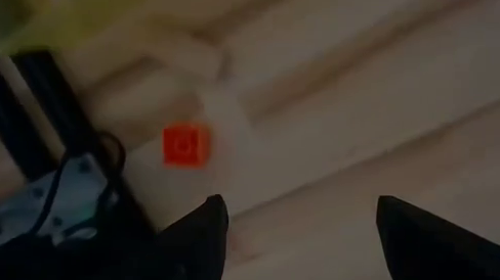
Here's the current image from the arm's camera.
(1) Does the hand's line of travel pass the orange brick at a distance of 3.8 centimetres or less?
Solution: No
